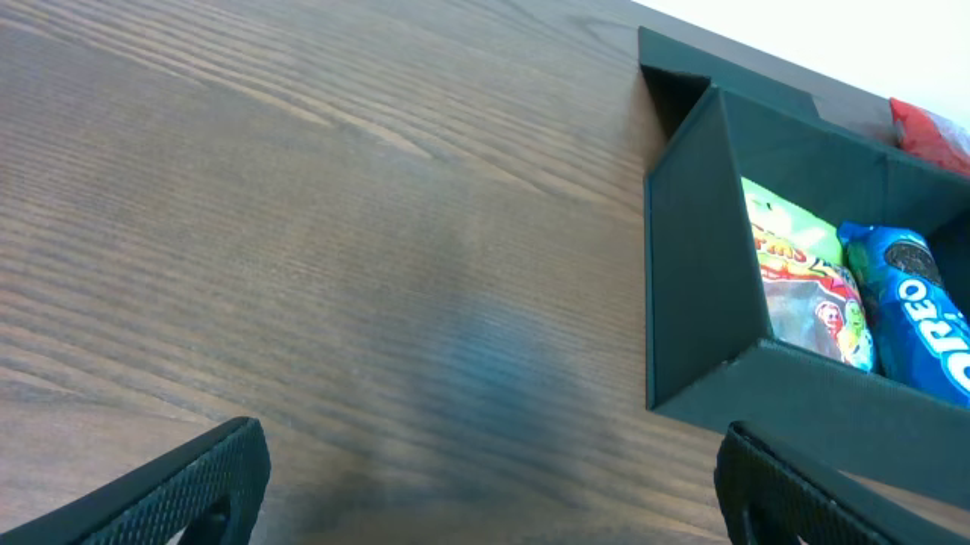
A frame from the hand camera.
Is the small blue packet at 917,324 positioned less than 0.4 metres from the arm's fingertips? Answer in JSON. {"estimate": true}
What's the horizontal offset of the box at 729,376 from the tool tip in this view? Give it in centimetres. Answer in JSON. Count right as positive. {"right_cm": 9.9}
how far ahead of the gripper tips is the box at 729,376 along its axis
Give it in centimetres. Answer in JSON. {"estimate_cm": 9.2}
